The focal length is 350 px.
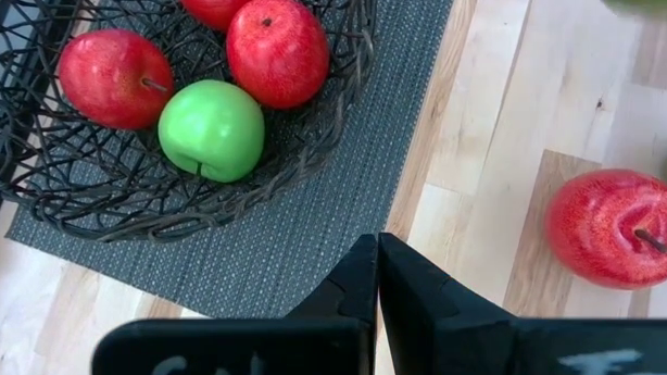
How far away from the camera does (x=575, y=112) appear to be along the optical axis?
11.50 inches

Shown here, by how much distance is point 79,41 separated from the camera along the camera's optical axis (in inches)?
10.93

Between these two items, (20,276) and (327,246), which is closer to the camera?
(327,246)

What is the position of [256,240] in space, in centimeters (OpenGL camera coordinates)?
(-6.9, -4.8, -32.2)

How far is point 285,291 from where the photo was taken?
1.023 feet

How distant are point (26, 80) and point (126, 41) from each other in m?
0.160

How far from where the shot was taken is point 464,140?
304 mm

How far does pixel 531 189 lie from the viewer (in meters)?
0.290

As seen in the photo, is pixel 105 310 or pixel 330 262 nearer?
pixel 330 262

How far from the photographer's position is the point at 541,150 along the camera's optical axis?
0.960 feet

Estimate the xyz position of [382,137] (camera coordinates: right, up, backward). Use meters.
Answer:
(0.045, 0.045, -0.316)

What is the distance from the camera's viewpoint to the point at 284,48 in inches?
9.65

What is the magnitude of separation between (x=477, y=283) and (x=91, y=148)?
1.241ft

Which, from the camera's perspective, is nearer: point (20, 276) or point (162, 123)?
point (162, 123)

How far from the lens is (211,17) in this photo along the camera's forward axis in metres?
0.286

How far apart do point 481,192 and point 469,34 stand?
0.145 m

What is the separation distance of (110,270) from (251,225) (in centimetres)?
14.8

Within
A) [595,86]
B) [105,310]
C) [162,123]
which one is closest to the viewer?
[162,123]

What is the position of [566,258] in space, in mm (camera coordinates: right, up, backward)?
(161, -49, -237)

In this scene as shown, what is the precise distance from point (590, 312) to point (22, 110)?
1.808 ft

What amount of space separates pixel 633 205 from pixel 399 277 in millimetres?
222

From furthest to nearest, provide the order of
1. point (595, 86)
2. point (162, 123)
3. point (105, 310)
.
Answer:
point (105, 310)
point (595, 86)
point (162, 123)

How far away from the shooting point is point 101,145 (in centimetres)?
34.0
